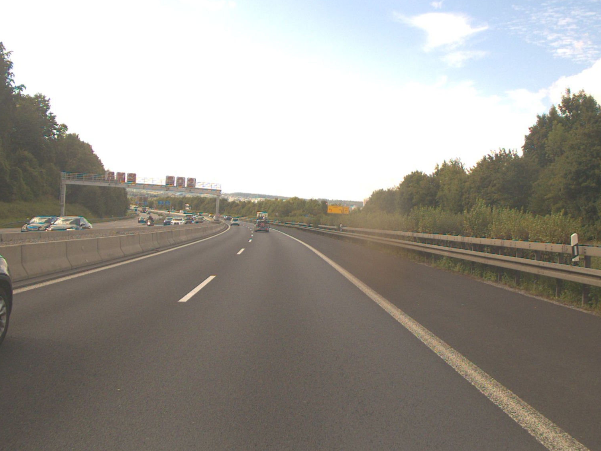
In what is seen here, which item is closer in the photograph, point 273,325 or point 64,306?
point 273,325

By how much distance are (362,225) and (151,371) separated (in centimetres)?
4343

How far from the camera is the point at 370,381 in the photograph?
634 centimetres

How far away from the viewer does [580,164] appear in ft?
176

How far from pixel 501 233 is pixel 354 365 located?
44.2 ft

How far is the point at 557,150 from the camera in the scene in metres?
66.1

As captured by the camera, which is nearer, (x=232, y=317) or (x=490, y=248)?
(x=232, y=317)

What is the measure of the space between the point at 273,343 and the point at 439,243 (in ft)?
68.8

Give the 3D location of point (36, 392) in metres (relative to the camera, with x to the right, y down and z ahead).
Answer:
(-2.35, 1.42, 5.77)

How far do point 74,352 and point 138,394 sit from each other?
212cm

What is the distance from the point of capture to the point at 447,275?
19.0 metres

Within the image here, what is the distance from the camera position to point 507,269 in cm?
1940

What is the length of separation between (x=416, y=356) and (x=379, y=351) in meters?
0.47

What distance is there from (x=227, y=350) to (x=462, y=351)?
281 cm

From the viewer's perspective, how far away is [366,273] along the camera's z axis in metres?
19.3

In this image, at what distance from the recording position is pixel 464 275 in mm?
19178

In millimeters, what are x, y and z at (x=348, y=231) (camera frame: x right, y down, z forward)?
(4156, 501, 56113)

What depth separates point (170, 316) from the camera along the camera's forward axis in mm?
10341

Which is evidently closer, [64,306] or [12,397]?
[12,397]

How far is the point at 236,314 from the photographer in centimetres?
1080

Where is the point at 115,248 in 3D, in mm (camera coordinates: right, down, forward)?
(-7405, 888, 25786)

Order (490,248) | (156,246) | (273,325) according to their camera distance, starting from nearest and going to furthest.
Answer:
(273,325) → (490,248) → (156,246)

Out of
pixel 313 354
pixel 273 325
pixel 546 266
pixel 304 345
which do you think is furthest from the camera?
pixel 546 266
